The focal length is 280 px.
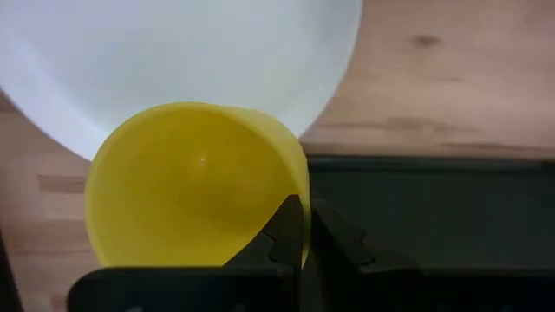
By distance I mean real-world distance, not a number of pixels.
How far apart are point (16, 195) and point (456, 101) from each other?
42.5 cm

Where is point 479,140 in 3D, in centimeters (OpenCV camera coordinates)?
(18.9, -1.7, 26.4)

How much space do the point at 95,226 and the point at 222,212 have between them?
64mm

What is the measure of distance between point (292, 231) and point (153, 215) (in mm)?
82

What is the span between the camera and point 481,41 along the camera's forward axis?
24.4cm

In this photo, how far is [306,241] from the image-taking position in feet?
0.30

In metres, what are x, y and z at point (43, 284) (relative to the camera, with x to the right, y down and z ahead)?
(-0.260, 0.138, 0.306)

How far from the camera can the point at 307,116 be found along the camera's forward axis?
22.6 centimetres

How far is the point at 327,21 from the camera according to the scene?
0.714 ft

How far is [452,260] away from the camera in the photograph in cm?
29.9

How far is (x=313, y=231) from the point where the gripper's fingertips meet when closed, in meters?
0.02

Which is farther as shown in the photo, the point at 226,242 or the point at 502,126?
the point at 502,126

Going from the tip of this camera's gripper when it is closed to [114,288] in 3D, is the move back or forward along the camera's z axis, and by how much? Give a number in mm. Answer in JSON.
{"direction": "back", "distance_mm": 74}

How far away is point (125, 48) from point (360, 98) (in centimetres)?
20.7

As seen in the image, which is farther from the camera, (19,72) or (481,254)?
(481,254)

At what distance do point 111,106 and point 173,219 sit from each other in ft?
0.56

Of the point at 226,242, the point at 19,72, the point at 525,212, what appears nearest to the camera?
the point at 226,242

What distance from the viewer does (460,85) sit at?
252 mm

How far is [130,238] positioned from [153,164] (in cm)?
3.3

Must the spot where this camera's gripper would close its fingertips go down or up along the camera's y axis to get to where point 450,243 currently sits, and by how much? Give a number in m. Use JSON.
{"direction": "down", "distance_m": 0.071}

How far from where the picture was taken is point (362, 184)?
0.27m

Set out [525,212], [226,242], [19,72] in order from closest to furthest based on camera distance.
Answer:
[226,242] → [19,72] → [525,212]

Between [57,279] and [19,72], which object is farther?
[57,279]

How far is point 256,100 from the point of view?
25.7 centimetres

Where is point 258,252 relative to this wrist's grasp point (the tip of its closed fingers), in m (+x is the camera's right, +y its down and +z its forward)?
(-0.015, 0.002, -0.046)

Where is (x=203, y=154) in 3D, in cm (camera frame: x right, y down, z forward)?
(-4.1, -0.2, 14.9)

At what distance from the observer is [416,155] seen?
0.867 feet
